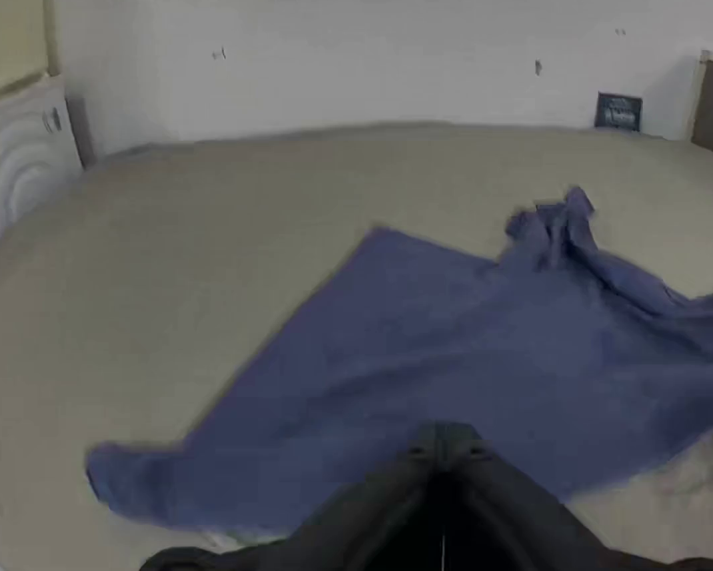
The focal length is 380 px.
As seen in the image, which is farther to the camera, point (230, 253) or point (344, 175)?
point (344, 175)

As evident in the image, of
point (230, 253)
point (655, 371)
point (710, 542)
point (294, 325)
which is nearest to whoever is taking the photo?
point (710, 542)

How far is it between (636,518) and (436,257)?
12.68 inches

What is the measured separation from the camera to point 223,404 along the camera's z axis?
0.988ft

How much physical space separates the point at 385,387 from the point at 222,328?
0.19 meters

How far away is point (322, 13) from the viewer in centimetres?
90.9

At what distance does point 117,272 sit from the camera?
0.50 meters

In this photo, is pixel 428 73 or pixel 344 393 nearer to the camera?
pixel 344 393

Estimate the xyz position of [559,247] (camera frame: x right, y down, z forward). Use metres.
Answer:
(0.225, -0.043, 0.379)

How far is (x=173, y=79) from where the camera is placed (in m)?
1.06

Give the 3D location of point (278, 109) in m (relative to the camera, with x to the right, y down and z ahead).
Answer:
(-0.264, -0.532, 1.089)

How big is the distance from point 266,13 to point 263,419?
43.93 inches

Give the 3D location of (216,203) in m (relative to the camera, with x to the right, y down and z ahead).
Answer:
(-0.256, -0.141, 0.648)

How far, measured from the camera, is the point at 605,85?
0.89 metres

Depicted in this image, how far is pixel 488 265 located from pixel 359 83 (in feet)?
2.81

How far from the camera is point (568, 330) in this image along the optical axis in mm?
297

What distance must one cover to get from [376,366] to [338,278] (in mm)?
134

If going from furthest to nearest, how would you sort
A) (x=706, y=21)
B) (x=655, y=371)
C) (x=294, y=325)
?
(x=706, y=21) > (x=294, y=325) > (x=655, y=371)

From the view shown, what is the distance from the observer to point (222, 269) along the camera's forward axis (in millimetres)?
466

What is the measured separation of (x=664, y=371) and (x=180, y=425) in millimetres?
396

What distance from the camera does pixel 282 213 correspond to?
58.0cm

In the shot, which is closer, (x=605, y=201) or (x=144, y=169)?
(x=605, y=201)

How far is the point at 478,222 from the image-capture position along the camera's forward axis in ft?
1.61
